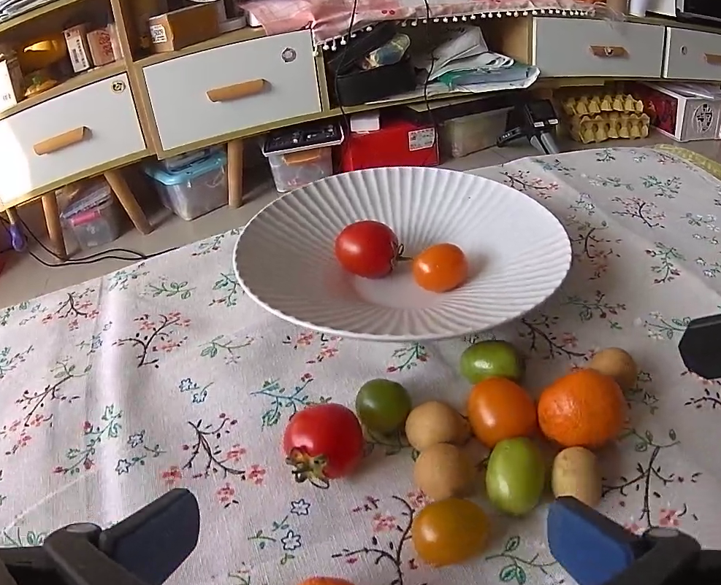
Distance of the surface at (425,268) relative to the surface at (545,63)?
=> 114.7 cm.
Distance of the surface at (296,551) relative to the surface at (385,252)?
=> 19.6 cm.
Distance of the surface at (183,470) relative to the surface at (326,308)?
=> 11.8 cm.
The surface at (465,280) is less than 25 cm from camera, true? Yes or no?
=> No.
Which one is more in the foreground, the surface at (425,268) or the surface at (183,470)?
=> The surface at (183,470).
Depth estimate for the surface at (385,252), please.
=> 35.0 cm.
